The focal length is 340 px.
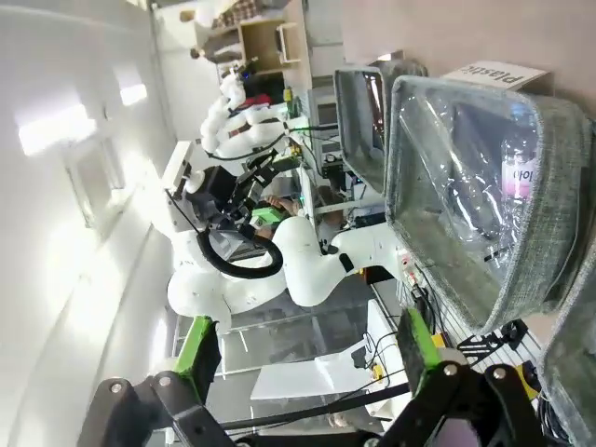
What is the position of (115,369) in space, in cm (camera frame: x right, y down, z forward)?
(-143.6, 109.9, 222.2)

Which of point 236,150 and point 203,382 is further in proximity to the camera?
point 236,150

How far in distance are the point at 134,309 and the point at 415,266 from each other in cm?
272.9

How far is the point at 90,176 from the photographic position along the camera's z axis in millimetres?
2465

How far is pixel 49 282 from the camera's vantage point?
172.3 cm

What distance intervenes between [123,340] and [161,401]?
290.2cm

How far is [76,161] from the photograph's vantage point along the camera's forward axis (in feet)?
7.461

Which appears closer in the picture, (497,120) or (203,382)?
(203,382)

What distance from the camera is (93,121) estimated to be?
8.552 feet

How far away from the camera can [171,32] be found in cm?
453.1

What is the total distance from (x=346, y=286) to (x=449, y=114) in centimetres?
360.7

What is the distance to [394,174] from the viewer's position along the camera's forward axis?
48.2 centimetres

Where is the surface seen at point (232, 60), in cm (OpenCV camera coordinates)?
(-87.0, -221.6, 398.7)

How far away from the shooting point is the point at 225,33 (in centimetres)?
386.0

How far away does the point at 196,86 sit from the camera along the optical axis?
4859 mm

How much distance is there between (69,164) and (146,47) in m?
3.213

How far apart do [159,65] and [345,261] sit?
5296 mm

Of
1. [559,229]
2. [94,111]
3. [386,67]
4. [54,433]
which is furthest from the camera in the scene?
[94,111]

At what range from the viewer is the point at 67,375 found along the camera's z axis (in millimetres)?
1639

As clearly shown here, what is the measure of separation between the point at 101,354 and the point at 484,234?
2.569 meters

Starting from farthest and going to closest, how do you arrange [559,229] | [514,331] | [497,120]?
[514,331] → [497,120] → [559,229]

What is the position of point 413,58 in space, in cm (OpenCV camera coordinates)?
(19.2, -28.5, 49.0)

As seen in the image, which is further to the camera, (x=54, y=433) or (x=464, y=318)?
(x=54, y=433)
